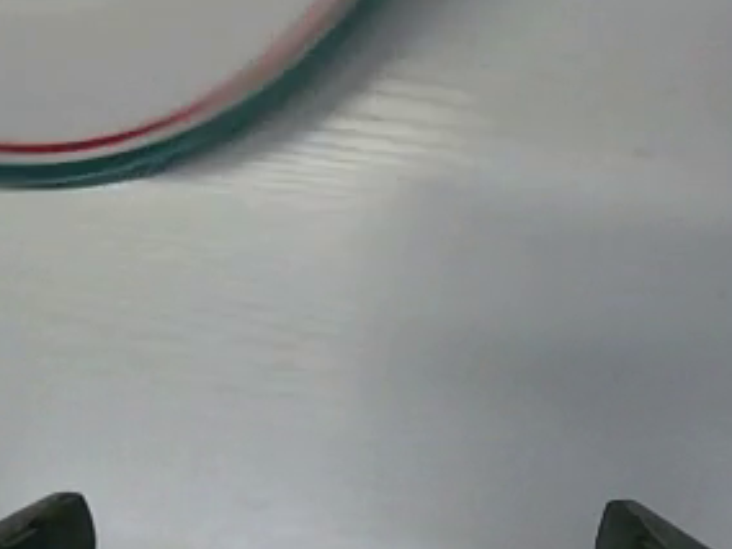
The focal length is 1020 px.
what depth is point [344, 16] at
approx. 21.9cm
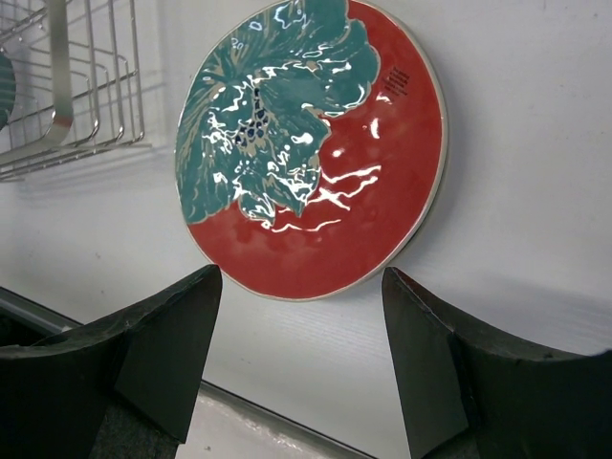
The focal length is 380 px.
what depth is point [313, 202] at
approx. 27.1cm
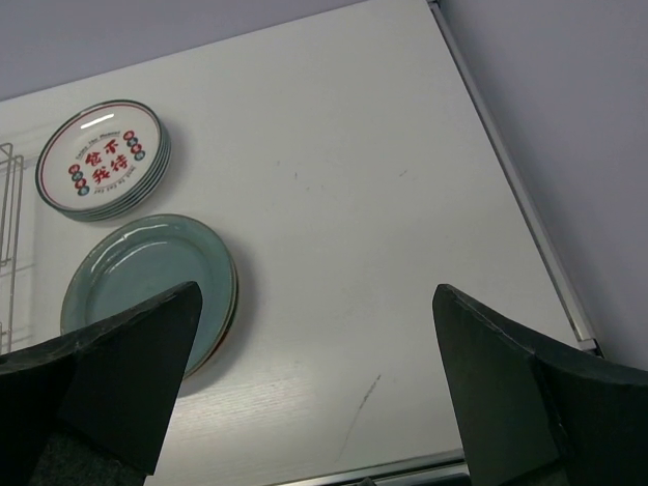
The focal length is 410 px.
what depth is point [205, 246] at
approx. 52.1cm
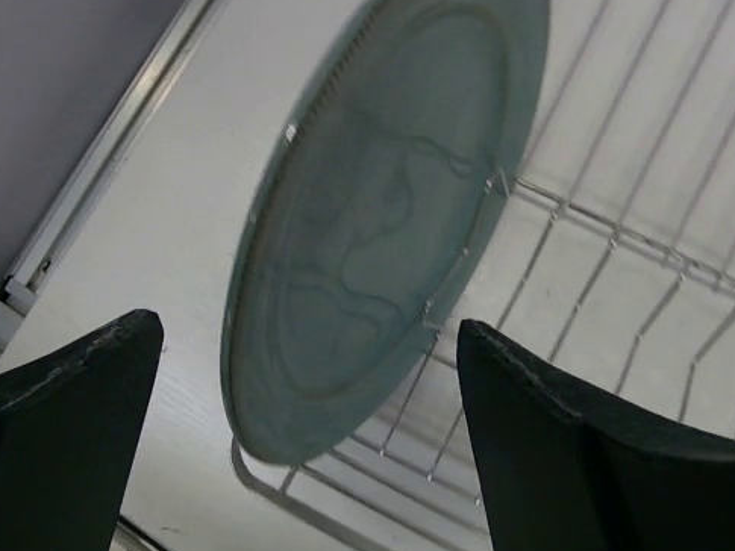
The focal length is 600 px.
what depth is point [553, 518] at
approx. 8.6cm
